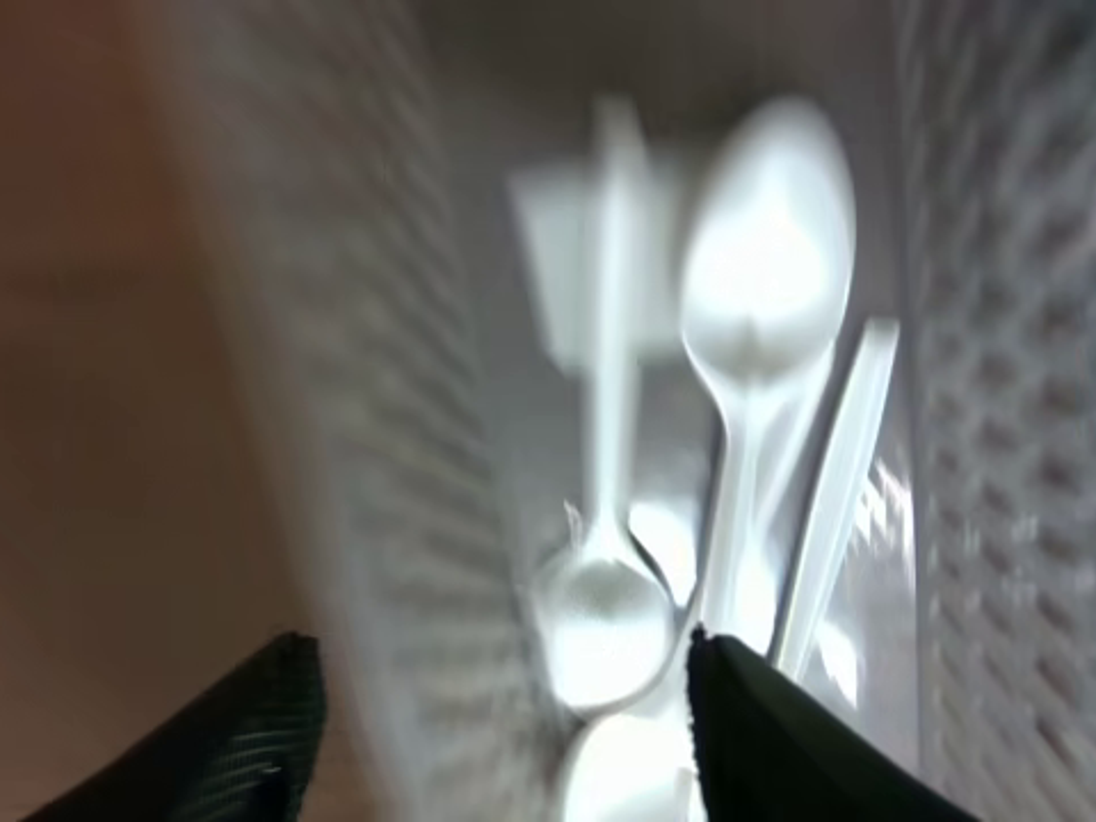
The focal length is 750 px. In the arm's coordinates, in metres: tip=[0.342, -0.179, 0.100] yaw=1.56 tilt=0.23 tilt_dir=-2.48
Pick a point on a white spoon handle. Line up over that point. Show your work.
White spoon handle: at (619, 190)
Where the gripper would land: (555, 422)
Gap right in the picture ≈ 0.014 m
Gap up in the picture ≈ 0.061 m
Picture right, in the arm's axes = (cos(yaw), sin(yaw)) = (cos(1.56), sin(1.56)) = (0.011, 1.000)
Picture up, in the arm's axes = (-sin(yaw), cos(yaw)) = (-1.000, 0.011)
Move = gap right × picture right + gap up × picture up = 0.014 × (0.011, 1.000) + 0.061 × (-1.000, 0.011) = (-0.061, 0.015) m
Target = tip + move = (0.342, -0.179) + (-0.061, 0.015) = (0.281, -0.164) m
Distance to move = √((-0.061)² + 0.015²) = 0.063 m
Already lined up (within 0.02 m)? 0.063 ≥ 0.02, so no
